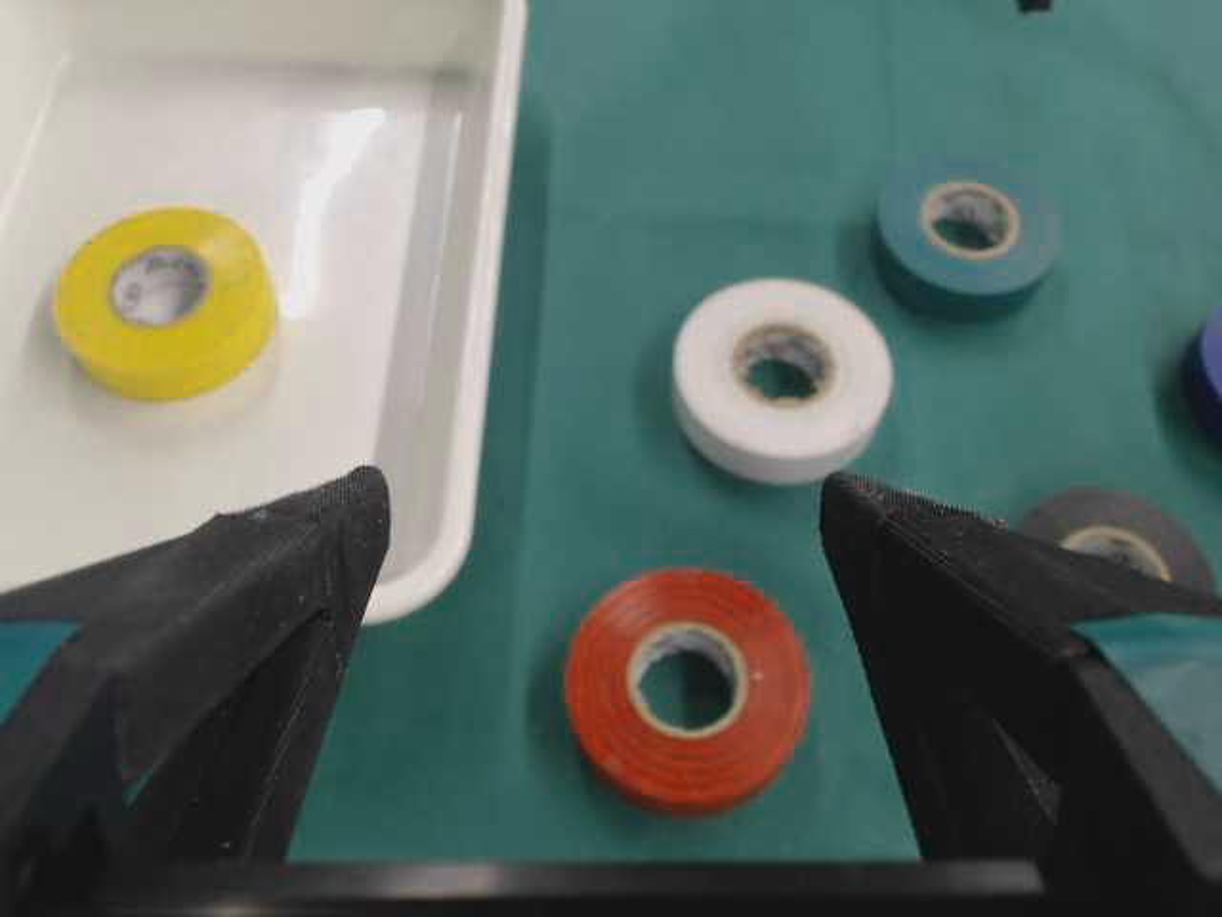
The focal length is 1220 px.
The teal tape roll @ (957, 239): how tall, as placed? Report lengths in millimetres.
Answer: 19
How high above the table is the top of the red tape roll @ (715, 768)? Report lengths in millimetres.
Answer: 21
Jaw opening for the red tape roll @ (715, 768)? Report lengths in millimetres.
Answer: 74
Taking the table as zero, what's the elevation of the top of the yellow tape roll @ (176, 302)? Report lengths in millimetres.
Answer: 25
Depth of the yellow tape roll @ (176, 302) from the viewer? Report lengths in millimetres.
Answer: 449
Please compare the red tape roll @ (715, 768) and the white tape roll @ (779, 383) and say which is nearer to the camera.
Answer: red tape roll
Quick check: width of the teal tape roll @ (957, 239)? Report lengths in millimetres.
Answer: 68
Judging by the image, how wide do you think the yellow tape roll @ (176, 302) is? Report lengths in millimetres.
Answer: 73
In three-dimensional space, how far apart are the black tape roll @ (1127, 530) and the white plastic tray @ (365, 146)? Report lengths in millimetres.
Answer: 324
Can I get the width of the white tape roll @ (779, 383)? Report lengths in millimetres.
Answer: 74
